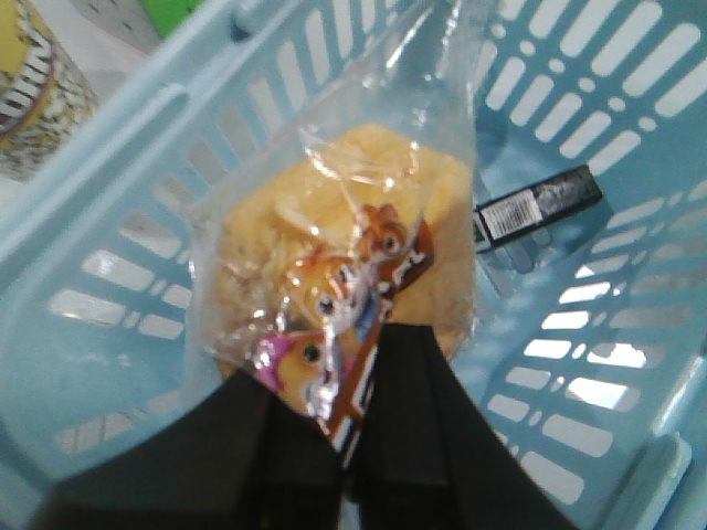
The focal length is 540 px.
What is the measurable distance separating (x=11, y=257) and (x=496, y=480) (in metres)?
0.17

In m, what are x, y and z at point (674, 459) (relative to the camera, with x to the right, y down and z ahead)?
(0.096, 0.066, 0.163)

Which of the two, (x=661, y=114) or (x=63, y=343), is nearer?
(x=63, y=343)

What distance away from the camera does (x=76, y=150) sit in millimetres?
183

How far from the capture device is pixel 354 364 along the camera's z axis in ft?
0.31

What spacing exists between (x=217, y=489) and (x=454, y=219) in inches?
3.37

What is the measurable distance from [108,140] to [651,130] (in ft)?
0.85

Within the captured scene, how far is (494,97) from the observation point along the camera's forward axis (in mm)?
346

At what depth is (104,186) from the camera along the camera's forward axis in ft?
0.64

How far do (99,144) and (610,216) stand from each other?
0.940 ft

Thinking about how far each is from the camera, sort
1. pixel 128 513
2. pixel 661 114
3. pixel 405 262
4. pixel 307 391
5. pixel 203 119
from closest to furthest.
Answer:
pixel 128 513 < pixel 307 391 < pixel 405 262 < pixel 203 119 < pixel 661 114

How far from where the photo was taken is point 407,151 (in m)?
0.13

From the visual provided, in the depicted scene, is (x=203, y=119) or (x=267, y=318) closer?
(x=267, y=318)

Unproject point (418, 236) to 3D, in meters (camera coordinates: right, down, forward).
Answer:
(0.014, -0.001, 0.118)

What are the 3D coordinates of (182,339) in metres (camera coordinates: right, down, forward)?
(-0.103, 0.059, 0.325)

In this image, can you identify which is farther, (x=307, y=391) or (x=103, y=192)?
(x=103, y=192)

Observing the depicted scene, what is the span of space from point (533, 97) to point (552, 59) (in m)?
0.03

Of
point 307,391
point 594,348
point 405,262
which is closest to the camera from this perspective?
point 307,391

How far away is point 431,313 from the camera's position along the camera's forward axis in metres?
0.13

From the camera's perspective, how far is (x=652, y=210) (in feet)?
0.95

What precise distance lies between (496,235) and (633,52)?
11.0 centimetres

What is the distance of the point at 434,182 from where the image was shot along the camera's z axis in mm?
130

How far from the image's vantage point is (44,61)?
311 millimetres
